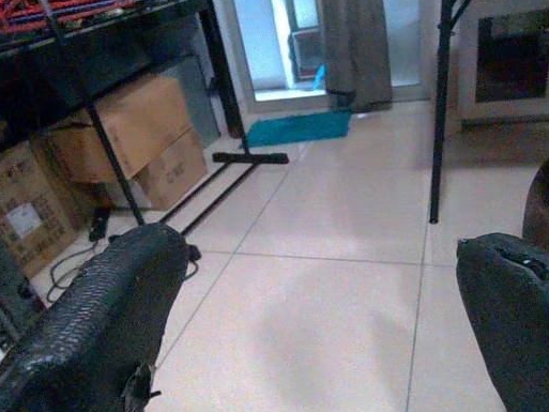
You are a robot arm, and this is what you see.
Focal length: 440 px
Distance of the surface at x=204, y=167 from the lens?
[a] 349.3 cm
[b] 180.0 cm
b
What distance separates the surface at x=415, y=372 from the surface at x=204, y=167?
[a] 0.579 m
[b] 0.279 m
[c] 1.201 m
c
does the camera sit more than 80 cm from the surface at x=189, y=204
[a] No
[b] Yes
b
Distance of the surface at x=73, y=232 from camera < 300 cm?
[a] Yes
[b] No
a
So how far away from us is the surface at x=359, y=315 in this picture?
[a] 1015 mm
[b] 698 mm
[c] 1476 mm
a
